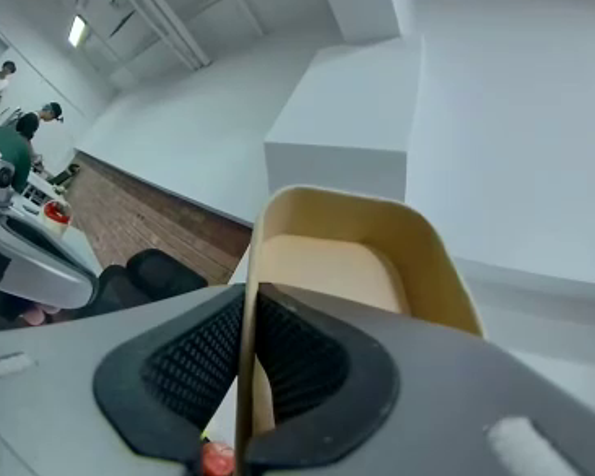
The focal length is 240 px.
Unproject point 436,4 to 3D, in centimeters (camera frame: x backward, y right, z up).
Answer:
(-87.6, 82.9, 116.1)

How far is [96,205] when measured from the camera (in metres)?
1.796

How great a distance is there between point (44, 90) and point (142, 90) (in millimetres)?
2454

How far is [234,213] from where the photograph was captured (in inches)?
35.41

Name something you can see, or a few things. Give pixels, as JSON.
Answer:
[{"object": "container", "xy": [353, 257]}]

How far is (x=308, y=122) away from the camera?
0.624m

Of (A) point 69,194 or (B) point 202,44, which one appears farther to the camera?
(A) point 69,194

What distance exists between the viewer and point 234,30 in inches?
63.85

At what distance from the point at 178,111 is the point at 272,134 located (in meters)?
1.459

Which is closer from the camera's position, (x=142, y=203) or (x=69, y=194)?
(x=142, y=203)

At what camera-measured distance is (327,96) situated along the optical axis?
63.9cm

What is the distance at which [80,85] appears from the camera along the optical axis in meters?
2.963

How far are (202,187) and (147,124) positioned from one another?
1447 mm

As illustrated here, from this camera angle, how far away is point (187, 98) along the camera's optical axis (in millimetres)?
1657

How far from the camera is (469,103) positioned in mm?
656

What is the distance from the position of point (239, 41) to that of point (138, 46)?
1861 millimetres

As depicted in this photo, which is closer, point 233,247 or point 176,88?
point 233,247

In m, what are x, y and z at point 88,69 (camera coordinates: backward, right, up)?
(-2.934, -4.076, 3.103)
